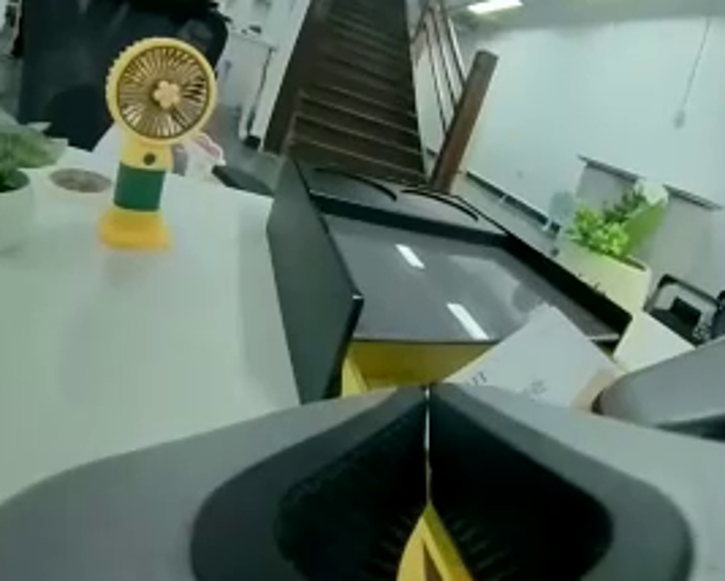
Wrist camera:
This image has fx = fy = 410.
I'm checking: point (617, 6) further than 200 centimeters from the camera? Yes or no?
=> yes
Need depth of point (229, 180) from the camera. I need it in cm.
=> About 89.3 centimeters from the camera.
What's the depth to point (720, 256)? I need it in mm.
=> I'd estimate 2033 millimeters.
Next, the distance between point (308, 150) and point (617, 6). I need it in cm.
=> Roughly 317.3 centimeters in a straight line.
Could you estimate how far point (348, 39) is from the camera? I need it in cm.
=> Close to 395.4 centimeters.
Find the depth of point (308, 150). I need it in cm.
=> Roughly 295.1 centimeters from the viewpoint.
